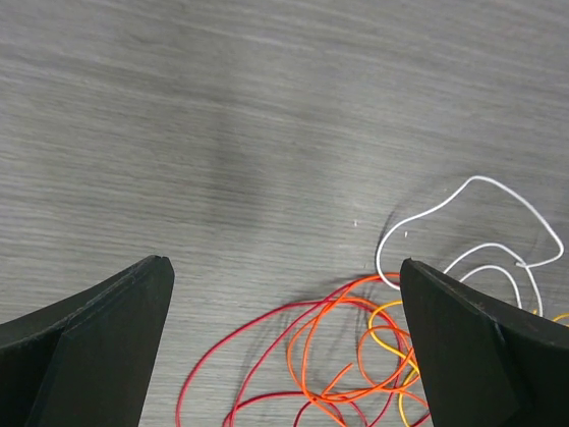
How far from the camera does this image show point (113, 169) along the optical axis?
20.4 centimetres

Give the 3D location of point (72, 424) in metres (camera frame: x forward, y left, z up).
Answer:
(0.083, 0.044, -0.044)

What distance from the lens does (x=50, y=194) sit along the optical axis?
201 mm

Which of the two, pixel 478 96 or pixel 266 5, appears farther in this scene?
pixel 478 96

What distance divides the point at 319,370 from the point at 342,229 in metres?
0.094

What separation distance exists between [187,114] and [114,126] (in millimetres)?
36

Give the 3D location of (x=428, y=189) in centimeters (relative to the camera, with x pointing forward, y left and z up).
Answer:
(24.0, -8.7, 1.5)

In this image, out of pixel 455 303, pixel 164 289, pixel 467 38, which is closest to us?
pixel 455 303

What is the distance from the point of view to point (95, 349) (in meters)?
0.092

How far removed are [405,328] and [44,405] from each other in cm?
22.7

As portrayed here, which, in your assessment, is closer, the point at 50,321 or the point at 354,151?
the point at 50,321

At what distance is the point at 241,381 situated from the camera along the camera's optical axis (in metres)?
0.245

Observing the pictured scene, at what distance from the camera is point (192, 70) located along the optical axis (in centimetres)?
20.1

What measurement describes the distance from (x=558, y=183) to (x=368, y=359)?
171 mm

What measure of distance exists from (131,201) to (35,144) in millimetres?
51

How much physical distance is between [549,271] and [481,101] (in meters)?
0.133

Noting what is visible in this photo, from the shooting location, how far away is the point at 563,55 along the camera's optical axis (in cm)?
23.8

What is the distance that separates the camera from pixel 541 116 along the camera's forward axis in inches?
9.63

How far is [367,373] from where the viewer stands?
0.261 m

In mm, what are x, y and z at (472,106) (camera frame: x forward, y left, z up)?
(234, -112, 63)

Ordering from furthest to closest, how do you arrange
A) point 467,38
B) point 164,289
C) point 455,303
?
point 467,38 → point 164,289 → point 455,303

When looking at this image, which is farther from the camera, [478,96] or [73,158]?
[478,96]

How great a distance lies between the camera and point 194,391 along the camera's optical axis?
24.0cm
